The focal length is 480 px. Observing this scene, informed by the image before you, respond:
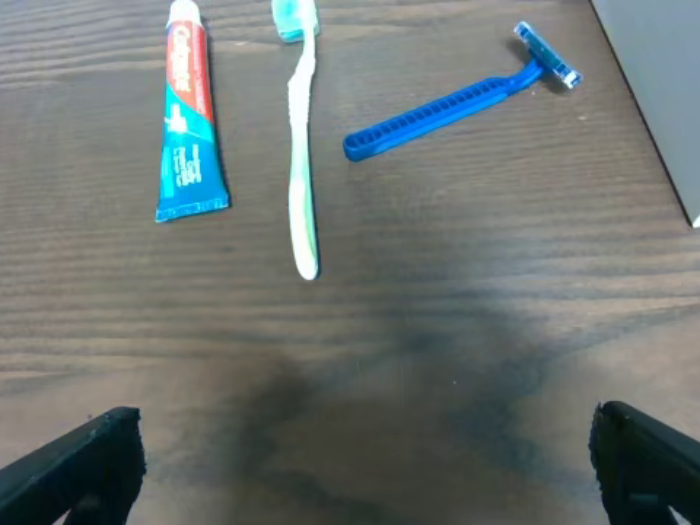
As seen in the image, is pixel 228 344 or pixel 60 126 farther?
pixel 60 126

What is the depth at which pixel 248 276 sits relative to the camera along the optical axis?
20.5cm

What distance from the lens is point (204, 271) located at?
0.209m

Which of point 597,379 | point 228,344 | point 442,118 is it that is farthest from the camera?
point 442,118

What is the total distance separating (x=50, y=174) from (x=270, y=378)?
169mm

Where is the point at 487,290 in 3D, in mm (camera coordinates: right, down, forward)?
(55, 11, 188)

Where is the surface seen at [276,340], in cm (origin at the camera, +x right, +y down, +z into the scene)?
(-2.9, 3.1, 19.0)

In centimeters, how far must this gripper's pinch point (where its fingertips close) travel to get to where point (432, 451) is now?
8.1

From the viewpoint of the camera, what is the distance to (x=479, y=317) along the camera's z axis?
0.184 m

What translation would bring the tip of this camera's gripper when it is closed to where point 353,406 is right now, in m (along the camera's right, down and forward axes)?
(0.001, 0.019, 0.079)

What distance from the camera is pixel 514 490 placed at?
0.155m

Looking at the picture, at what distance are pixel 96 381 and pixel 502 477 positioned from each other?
15.9 centimetres

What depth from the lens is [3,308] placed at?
21.4 centimetres

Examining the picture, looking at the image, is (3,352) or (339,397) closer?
(339,397)

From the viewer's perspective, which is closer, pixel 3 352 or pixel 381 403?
pixel 381 403

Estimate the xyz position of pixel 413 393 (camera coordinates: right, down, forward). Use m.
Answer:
(0.023, 0.048, 0.174)

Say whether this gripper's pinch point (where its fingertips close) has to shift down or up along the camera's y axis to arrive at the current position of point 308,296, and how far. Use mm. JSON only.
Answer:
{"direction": "up", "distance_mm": 20}

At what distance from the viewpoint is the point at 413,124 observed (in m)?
0.225

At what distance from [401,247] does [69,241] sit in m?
0.158

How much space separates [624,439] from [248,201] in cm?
18.3

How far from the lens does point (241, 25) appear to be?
0.286 meters

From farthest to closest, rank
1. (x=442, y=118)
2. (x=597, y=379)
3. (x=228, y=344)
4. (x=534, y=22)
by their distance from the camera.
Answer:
(x=534, y=22), (x=442, y=118), (x=228, y=344), (x=597, y=379)

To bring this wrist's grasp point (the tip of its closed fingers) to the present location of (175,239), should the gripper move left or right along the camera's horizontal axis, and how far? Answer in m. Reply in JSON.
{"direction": "left", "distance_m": 0.081}

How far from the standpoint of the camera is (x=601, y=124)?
0.218m

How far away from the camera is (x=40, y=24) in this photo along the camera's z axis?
0.314m

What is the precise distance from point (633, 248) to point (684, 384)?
0.055 metres
